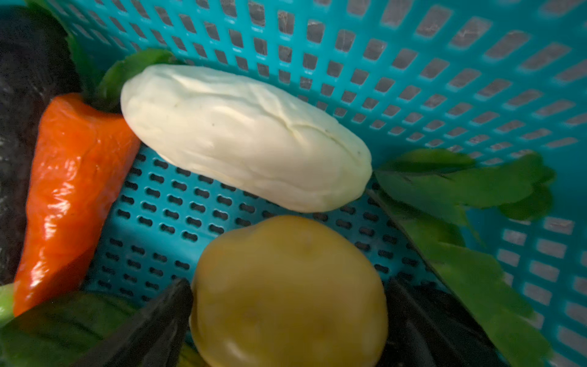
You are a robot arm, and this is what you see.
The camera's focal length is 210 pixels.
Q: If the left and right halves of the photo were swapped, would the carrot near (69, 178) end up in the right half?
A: Yes
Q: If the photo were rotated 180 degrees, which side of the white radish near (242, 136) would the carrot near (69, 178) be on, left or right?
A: Right
